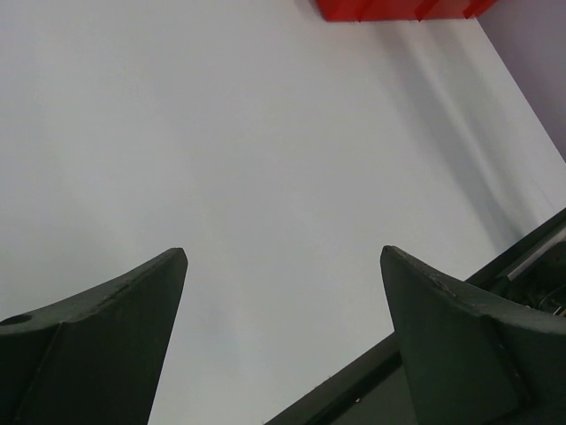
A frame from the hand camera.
How much further away from here is point (393,30) than point (455,375)? Measure in centimetres. -> 50.5
How much further away from here is point (315,81) than point (17,264)? Measure in centimetres. -> 19.5
How much further away from here is point (171,148) than point (482,393)? Measure in centimetres. -> 29.9
Depth of point (189,318) from the viewer? Measure in centimetres. -> 32.8
How far is it from point (17,264) over to point (482,393)? Measure in centimetres. -> 34.6
